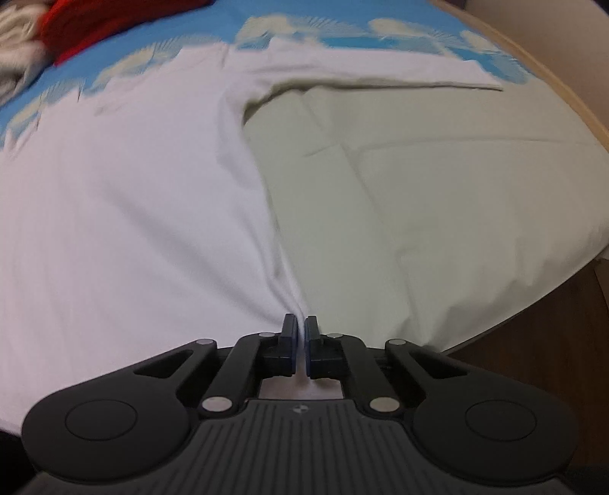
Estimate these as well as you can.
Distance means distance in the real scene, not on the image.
Euclidean the point at <183, 45>–the point at <397, 267>:
55.8 cm
the point at <397, 267> vs the point at <277, 132> farther:
The point at <277, 132>
camera proximity the point at <119, 329> vs the point at <183, 45>:
The point at <119, 329>
the point at <405, 53> depth:
38.2 cm
camera depth of the point at <206, 25>:
46.2 cm
lens-to-point at <504, 163> distance:
26.4 cm
